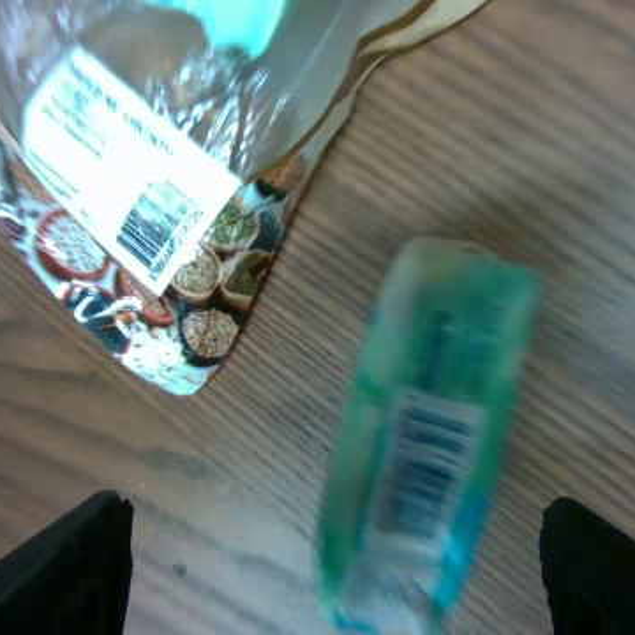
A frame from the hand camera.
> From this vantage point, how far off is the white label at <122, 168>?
It's about 13 centimetres away.
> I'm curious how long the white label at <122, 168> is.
Around 5 centimetres, longest side.
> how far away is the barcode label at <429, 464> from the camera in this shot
Its depth is about 11 centimetres.
